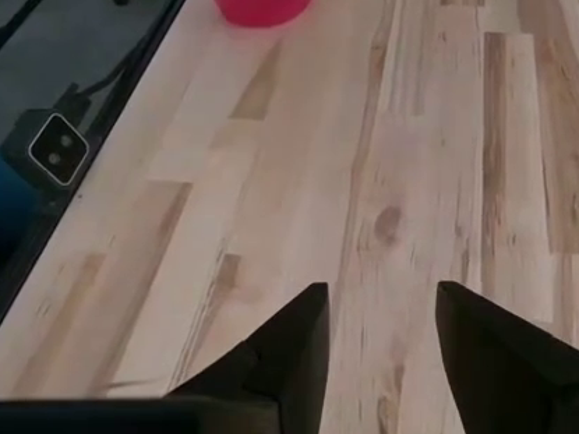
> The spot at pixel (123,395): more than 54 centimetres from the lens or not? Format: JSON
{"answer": false}
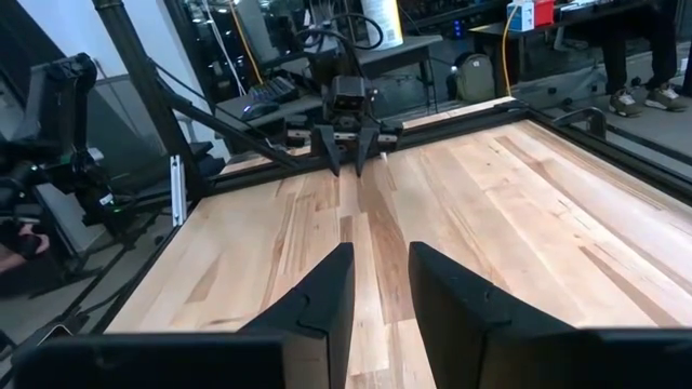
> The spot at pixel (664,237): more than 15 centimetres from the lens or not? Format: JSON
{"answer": true}
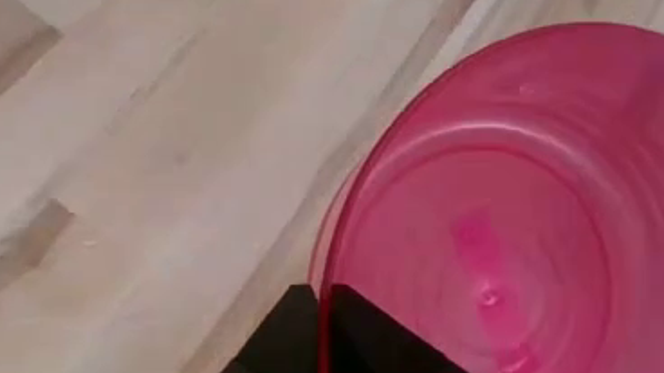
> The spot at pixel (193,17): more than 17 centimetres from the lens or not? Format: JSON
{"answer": true}
